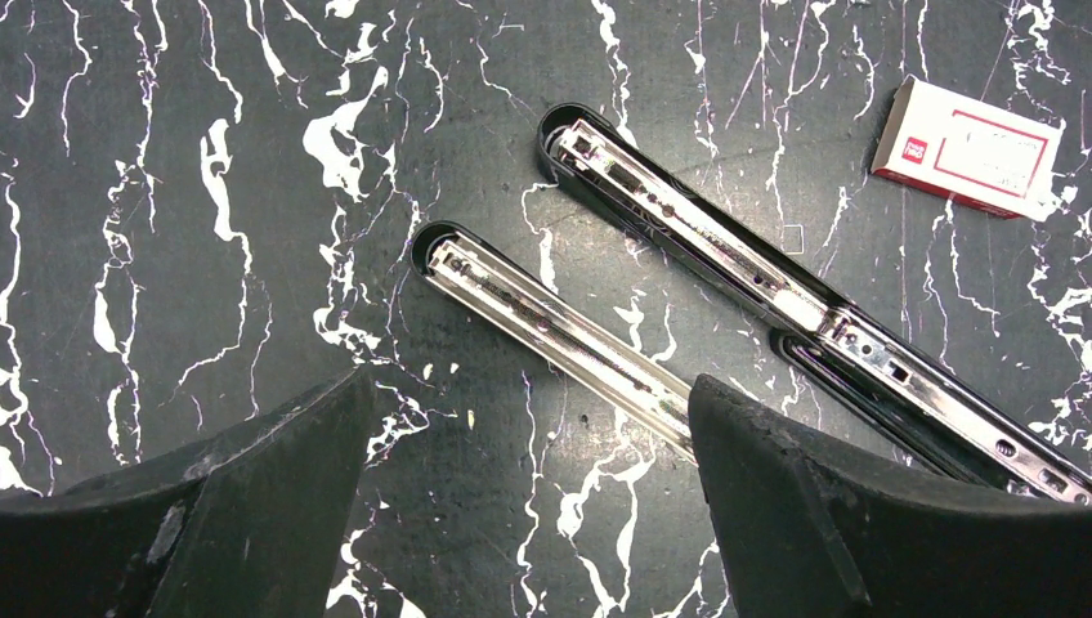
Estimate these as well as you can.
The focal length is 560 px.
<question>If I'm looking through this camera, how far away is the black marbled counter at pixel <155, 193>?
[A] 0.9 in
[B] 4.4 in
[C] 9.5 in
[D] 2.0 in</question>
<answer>C</answer>
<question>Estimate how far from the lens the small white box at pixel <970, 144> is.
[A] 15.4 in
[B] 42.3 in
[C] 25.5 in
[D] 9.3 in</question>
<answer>D</answer>
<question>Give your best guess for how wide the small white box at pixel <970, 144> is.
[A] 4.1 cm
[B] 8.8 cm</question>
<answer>A</answer>
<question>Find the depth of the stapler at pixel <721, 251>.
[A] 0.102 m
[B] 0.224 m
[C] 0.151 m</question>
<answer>B</answer>
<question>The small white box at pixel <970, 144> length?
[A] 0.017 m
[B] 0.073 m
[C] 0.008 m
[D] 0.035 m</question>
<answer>B</answer>
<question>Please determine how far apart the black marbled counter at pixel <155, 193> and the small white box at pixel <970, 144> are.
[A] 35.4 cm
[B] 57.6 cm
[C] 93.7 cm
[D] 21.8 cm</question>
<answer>A</answer>
